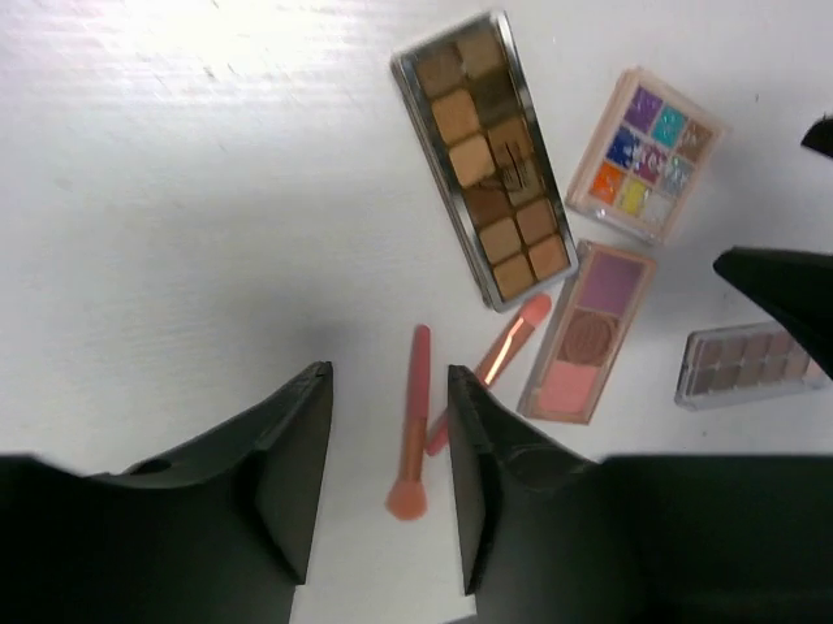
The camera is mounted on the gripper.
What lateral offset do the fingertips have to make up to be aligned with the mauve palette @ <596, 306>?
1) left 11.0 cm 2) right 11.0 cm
2) right 11.0 cm
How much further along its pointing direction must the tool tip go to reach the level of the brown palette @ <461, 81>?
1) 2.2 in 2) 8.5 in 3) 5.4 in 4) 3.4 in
3) 5.4 in
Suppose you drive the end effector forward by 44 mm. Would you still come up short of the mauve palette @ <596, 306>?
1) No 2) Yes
2) Yes
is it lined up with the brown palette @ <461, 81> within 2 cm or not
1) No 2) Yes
1) No
